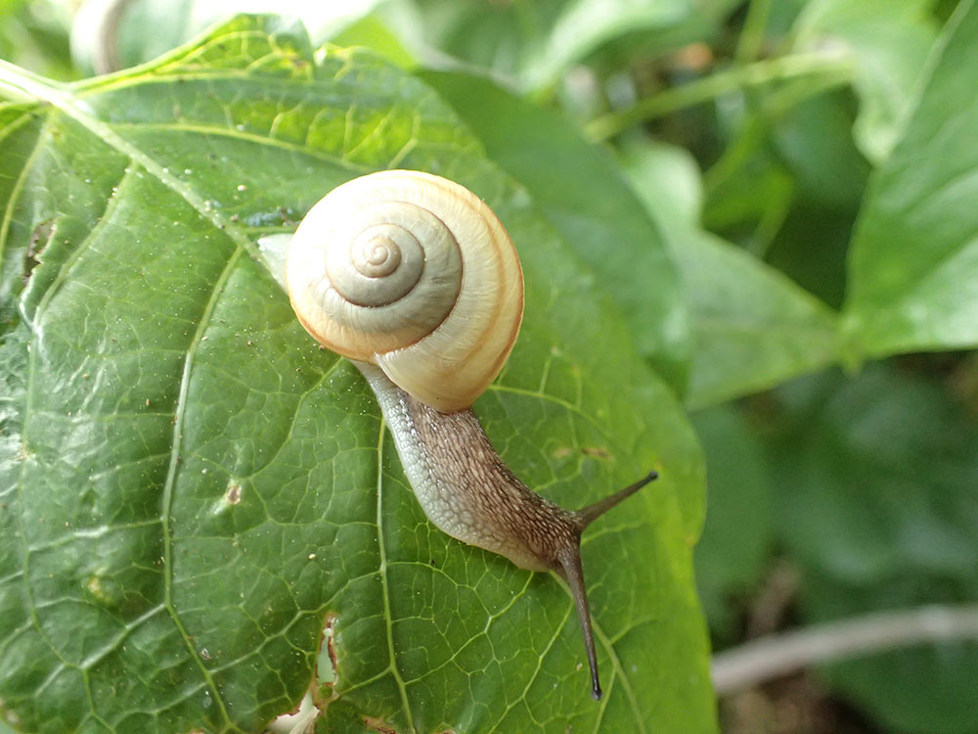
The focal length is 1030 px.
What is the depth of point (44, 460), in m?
0.06
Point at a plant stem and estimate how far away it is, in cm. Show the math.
Location: (722, 87)
Opposite edges: (585, 126), (847, 58)
Span in the image = √((847 - 585)² + (126 - 58)²) = 271 px
Actual span ≈ 3.0 cm
Distance from the camera = focal length · actual span / span in the image = 1030 · 3.0 / 271 = 11.4 cm
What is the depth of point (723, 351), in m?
0.10
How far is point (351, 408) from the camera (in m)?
0.06
